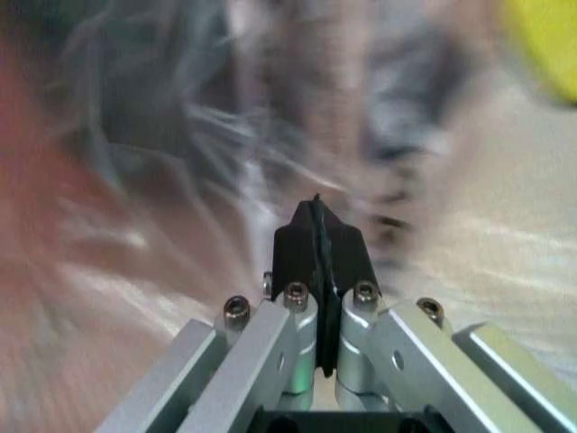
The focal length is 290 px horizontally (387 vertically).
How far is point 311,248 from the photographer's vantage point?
107 millimetres

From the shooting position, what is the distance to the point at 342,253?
0.349ft

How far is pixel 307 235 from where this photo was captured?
0.11 metres

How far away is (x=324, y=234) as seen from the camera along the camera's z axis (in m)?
0.11
